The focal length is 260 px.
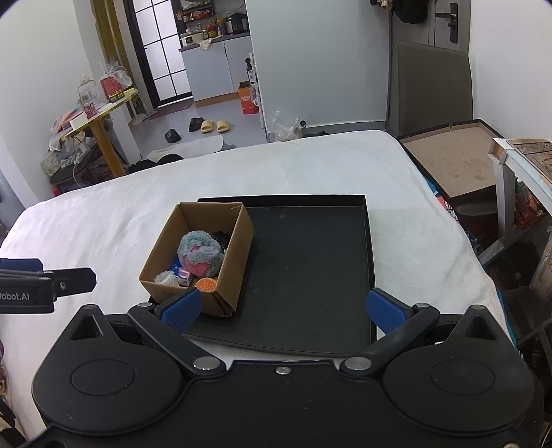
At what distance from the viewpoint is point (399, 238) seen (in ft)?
1.62

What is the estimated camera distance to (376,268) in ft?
1.50

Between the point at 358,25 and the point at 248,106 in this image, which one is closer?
the point at 358,25

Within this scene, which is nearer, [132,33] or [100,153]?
[100,153]

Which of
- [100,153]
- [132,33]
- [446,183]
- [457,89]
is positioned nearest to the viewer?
[446,183]

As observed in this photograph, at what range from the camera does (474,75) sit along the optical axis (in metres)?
0.70

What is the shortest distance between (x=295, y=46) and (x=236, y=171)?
1.15 metres

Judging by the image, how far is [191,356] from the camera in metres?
0.06

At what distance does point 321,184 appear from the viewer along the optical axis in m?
0.66

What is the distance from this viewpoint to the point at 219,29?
7.248 feet

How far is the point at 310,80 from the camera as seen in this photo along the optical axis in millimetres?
1502

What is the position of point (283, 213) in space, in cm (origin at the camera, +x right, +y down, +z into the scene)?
(0.0, -3.0, 58.8)

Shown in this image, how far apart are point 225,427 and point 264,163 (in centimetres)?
76.8

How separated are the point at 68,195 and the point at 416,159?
136.5 cm

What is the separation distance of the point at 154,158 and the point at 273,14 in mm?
1365

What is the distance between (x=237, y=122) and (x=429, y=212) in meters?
1.97

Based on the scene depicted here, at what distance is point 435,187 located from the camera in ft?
1.92

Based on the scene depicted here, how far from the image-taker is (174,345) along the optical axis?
6.2cm

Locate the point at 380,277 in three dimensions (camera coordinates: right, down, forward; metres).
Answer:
(0.177, 0.093, 0.441)

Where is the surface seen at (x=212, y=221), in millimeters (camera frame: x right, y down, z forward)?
(-149, -11, 527)

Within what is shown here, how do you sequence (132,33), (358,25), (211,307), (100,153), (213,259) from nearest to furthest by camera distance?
(211,307), (213,259), (358,25), (100,153), (132,33)

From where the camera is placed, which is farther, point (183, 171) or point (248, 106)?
point (248, 106)

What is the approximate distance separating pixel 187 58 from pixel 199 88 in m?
0.40
